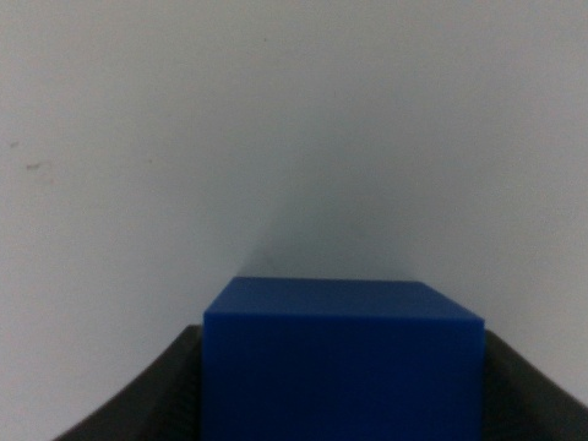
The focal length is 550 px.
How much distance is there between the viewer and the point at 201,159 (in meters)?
0.150

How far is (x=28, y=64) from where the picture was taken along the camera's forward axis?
15.2cm

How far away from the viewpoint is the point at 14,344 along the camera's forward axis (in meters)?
0.150

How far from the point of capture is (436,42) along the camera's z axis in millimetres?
151

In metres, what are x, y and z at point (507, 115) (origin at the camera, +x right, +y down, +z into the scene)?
(0.058, -0.029, 0.151)

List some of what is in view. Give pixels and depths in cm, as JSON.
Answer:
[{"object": "blue cube", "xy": [341, 360], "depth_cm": 10.7}]

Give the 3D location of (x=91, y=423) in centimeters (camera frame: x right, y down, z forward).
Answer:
(-2.9, 2.9, 8.0)

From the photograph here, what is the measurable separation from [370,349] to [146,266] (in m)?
0.071

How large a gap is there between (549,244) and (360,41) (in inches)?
2.97

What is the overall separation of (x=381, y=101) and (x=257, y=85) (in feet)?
0.111

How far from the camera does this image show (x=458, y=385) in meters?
0.107

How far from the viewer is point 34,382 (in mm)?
150

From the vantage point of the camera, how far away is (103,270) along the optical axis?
0.150 metres

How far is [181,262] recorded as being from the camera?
15.0 centimetres
